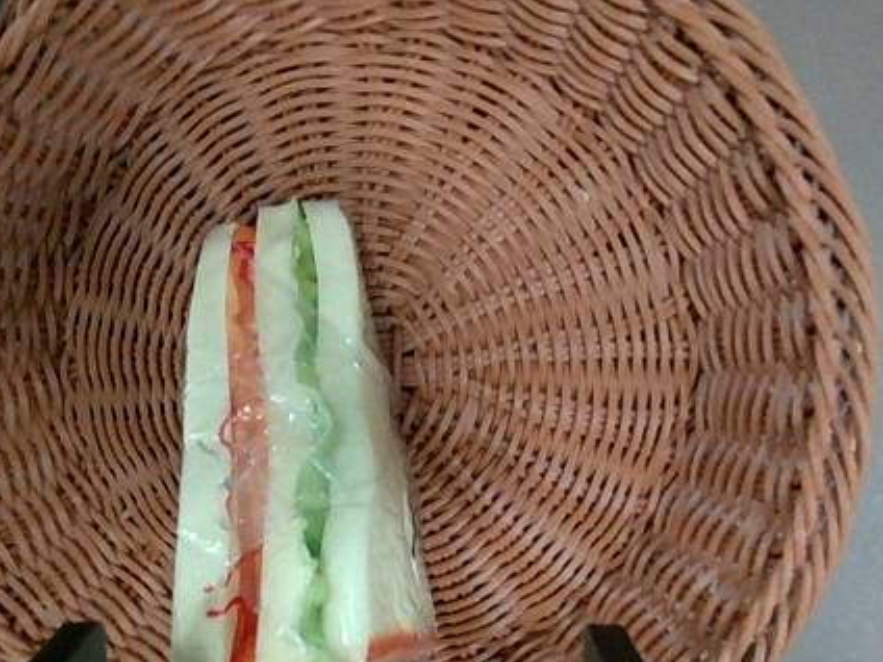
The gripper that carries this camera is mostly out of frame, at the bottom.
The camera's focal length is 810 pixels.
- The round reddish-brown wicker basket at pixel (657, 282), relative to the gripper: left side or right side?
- right
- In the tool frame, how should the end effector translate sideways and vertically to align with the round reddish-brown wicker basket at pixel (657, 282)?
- 9.1 cm right, 6.6 cm up
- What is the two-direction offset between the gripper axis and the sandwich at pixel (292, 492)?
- 1.6 cm left, 2.0 cm up
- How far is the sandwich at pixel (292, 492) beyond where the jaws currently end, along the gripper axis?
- 3.1 cm
